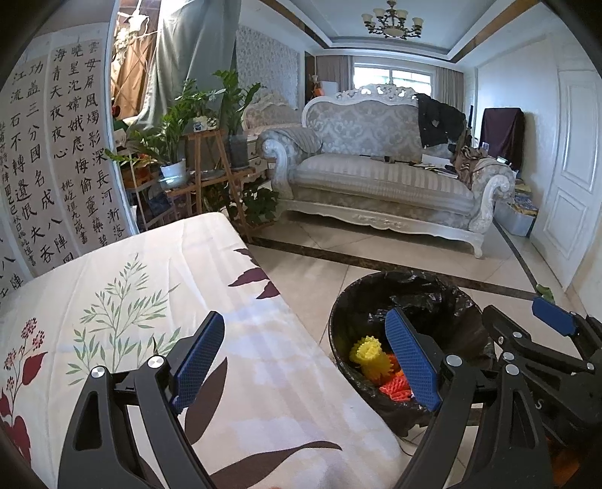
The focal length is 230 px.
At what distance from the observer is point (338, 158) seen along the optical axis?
1520 millimetres

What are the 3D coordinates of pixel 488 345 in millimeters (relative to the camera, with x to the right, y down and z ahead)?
(280, 140, 246)

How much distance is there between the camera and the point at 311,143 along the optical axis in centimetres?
175.4

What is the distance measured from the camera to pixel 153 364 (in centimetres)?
6.3

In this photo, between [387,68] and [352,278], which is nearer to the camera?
[352,278]

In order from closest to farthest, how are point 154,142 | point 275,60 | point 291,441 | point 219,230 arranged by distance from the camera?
point 291,441, point 219,230, point 154,142, point 275,60

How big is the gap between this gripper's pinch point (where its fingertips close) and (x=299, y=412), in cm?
9.3

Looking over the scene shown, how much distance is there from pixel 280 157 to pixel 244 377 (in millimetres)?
1578

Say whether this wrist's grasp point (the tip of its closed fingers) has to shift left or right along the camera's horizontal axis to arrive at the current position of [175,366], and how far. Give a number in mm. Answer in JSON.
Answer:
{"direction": "left", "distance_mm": 47}

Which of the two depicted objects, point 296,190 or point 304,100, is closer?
point 296,190

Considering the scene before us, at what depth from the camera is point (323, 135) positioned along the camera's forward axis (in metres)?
1.927

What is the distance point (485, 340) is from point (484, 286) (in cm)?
121.2

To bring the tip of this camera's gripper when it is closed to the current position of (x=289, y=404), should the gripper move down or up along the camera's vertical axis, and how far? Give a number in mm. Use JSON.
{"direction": "down", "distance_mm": 87}

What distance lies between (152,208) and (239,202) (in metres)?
0.597

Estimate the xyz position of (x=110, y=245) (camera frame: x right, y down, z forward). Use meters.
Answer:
(-0.411, -0.017, 0.363)

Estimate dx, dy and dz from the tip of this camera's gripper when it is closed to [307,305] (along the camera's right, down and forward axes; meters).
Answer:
(0.015, 0.216, 0.952)

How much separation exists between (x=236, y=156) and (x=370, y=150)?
3.847 ft

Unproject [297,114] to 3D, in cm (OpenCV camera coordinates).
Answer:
(-12.1, -252.4, 366.9)

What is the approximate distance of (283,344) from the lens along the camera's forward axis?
0.207 meters

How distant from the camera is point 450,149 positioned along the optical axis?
5.089 feet

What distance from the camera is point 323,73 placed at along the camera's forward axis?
4.291m

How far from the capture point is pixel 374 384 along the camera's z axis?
1.086 ft

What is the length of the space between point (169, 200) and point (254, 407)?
155.8 centimetres

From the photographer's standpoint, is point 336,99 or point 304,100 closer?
point 336,99

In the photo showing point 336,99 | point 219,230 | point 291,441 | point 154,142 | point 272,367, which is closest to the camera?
point 291,441

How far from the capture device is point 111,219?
2.686 feet

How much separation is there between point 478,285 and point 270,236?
4.769 ft
